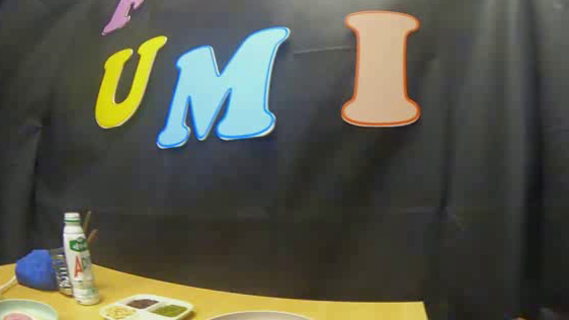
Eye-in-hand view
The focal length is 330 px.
Input: Estimate the distance from the camera to the spot at column 173, row 220. Report lengths in metres. Digits only.
Output: 0.762
Input: Estimate how far the spot at column 173, row 220 lies from the spot at column 303, row 210 in the physical scene. Report lengths in metres. Digits only.
Output: 0.336
Input: Is the spot at column 411, row 71 further away from the camera than the spot at column 490, row 250? Yes or no?
Output: yes
Input: If I'm looking through this camera, how far away is the spot at column 459, row 174 in metres? Digits only.
Output: 0.543
Input: Can you tell how far the spot at column 303, row 210 is from the camera in metres? Digits only.
Output: 0.649
Input: Along the viewing direction, how far away is the spot at column 456, row 260 in metres? Digits only.
Output: 0.521
Input: Range to the spot at column 237, row 227 in metres? Digits only.
Output: 0.695
